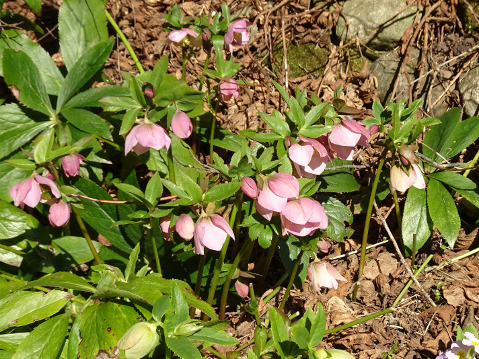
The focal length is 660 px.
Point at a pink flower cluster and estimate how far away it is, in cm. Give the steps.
Position in the image: (328, 147)
Endpoints: (292, 164), (376, 125)
Span in pixels = √((376 − 292)² + (164 − 125)²) = 93 px
Actual span ≈ 11.6 cm
Distance from the camera = focal length × actual span ÷ span in pixels = 660 × 11.6 ÷ 93 = 82.3 cm
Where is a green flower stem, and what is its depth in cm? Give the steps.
Position in the image: (367, 226)
Endpoints: (354, 300), (383, 150)
Span in pixels = √((383 − 354)² + (300 − 150)²) = 153 px
Actual span ≈ 23.2 cm
Distance from the camera = focal length × actual span ÷ span in pixels = 660 × 23.2 ÷ 153 = 100.1 cm
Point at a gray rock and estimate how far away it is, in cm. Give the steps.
Position in the image: (406, 79)
Endpoints: (375, 61), (446, 107)
Span in pixels = √((446 − 375)² + (107 − 61)²) = 85 px
Actual span ≈ 16.1 cm
Distance from the camera = focal length × actual span ÷ span in pixels = 660 × 16.1 ÷ 85 = 125.0 cm
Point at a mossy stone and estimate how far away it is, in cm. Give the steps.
Position in the image: (304, 60)
Endpoints: (276, 58), (327, 61)
Span in pixels = √((327 − 276)² + (61 − 58)²) = 51 px
Actual span ≈ 10.3 cm
Distance from the camera = focal length × actual span ÷ span in pixels = 660 × 10.3 ÷ 51 = 133.3 cm
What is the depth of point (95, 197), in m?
0.987
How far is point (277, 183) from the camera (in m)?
0.772
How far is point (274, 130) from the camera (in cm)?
79.8
